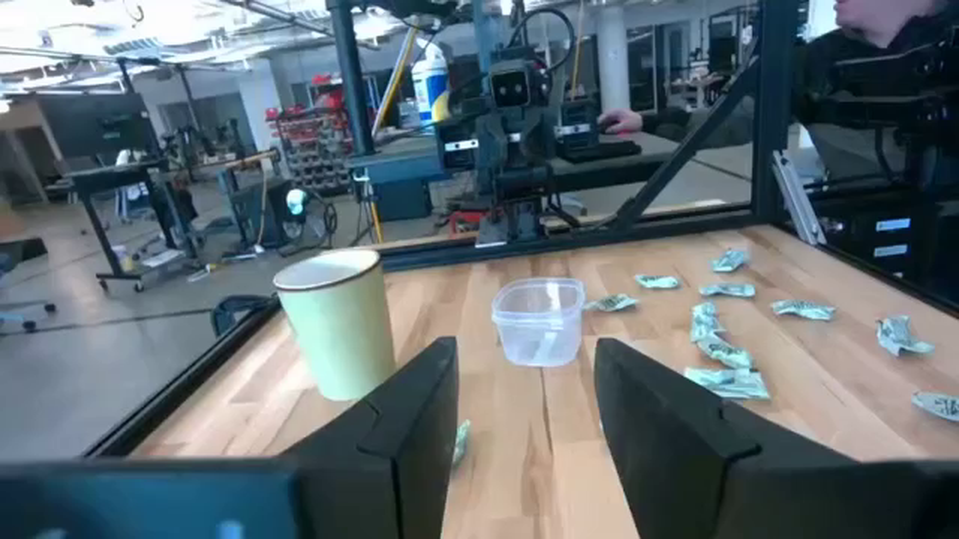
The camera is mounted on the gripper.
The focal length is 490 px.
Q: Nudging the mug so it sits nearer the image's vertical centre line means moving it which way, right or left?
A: right
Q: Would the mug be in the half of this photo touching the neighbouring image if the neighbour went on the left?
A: yes
